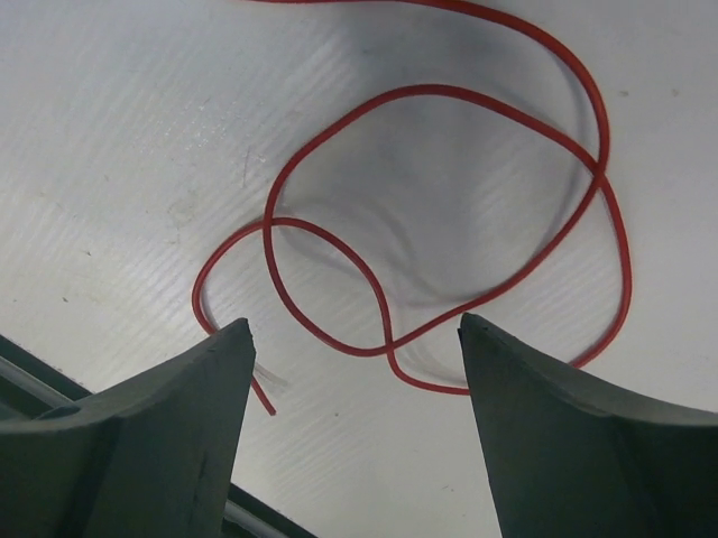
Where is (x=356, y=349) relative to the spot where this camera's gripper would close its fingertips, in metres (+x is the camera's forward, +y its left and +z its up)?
(0.049, 0.001, -0.016)

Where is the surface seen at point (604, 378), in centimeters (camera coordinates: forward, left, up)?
(20.0, -11.2, -4.8)

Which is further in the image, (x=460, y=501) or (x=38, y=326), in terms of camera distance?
(x=460, y=501)

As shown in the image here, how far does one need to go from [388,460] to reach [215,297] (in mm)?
126

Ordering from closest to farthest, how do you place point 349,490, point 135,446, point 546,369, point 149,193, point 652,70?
point 135,446
point 546,369
point 652,70
point 149,193
point 349,490

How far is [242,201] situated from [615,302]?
15.7 cm

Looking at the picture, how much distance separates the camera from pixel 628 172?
0.156m

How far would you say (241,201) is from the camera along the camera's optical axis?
16.8 centimetres

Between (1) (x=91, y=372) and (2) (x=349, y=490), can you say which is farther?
(2) (x=349, y=490)

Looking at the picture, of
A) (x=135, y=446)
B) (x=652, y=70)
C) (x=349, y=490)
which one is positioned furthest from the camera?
(x=349, y=490)

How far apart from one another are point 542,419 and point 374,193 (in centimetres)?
10.4

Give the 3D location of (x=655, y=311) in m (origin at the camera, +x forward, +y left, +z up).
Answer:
(0.183, -0.124, -0.015)

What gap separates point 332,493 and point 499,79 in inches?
8.84

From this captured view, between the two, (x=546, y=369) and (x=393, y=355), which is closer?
(x=546, y=369)

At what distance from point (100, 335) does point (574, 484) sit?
0.665ft

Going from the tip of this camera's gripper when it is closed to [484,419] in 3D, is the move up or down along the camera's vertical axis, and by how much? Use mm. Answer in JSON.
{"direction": "down", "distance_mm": 24}

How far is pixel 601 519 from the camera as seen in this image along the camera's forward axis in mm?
68

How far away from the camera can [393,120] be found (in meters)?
0.152

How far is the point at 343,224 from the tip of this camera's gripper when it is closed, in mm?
43

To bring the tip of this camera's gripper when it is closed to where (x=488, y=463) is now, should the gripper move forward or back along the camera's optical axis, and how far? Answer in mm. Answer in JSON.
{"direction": "back", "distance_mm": 28}

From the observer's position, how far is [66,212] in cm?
17.3

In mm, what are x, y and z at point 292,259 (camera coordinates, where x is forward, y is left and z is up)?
(179, 28, 6)

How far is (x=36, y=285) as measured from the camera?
0.623ft

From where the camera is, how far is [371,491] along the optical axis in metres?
0.245

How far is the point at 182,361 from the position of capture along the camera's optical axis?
4.11 inches

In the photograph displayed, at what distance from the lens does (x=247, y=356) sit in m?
0.141

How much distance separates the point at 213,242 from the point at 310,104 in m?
0.067
